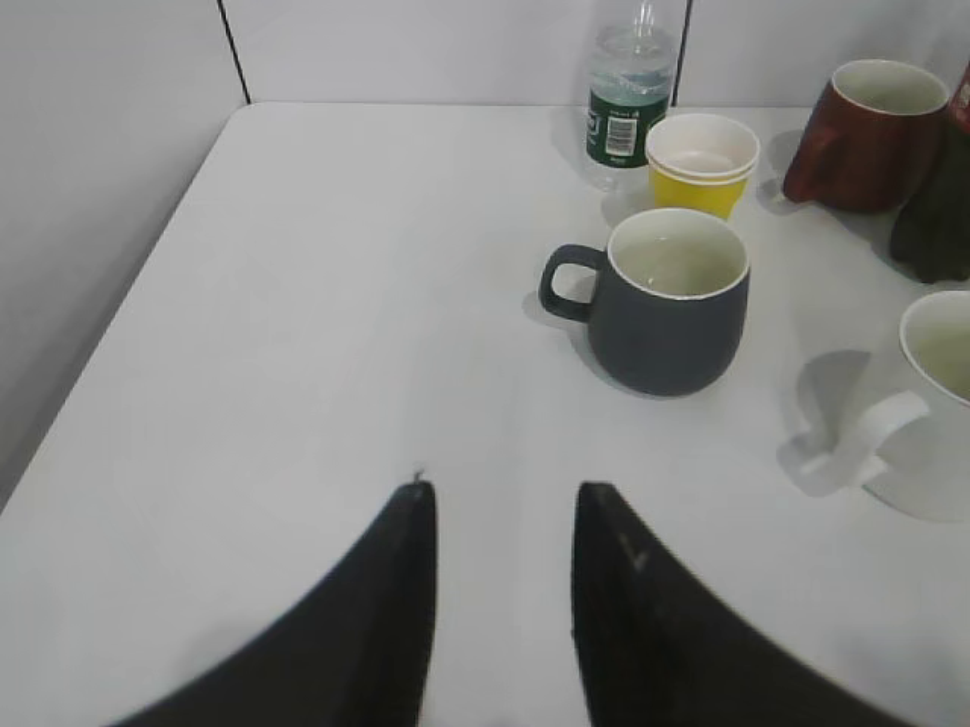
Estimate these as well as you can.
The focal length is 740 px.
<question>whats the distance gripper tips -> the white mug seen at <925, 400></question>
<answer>Approx. 30.5 cm.</answer>
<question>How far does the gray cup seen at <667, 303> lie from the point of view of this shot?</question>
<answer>Approx. 38.2 cm.</answer>
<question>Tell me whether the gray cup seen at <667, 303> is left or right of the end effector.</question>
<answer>Right.</answer>
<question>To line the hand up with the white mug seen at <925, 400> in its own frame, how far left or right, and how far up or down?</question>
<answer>Right: 20.0 cm and down: 7.6 cm.</answer>
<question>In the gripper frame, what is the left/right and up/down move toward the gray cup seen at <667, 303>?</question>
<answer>Right: 8.9 cm and down: 4.5 cm.</answer>
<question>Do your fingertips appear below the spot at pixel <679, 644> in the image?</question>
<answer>No.</answer>
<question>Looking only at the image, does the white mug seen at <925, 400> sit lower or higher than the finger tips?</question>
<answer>Higher.</answer>
